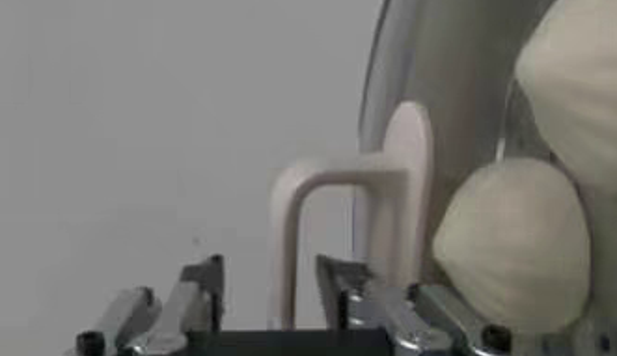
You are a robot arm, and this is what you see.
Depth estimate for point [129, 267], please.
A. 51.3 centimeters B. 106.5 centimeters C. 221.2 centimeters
A
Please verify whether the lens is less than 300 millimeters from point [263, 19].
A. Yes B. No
B
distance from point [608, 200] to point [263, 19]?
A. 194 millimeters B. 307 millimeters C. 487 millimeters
B
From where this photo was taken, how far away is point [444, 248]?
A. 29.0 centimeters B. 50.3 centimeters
A
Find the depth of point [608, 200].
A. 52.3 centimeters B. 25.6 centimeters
B
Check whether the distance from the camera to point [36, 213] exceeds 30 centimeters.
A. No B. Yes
B
